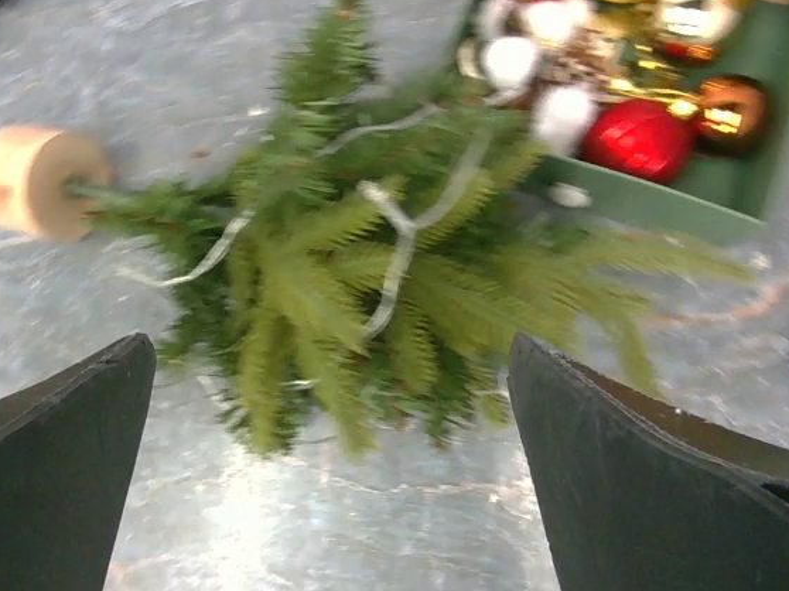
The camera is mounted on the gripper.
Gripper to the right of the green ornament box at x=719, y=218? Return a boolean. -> False
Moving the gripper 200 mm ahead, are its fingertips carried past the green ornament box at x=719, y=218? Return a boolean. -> True
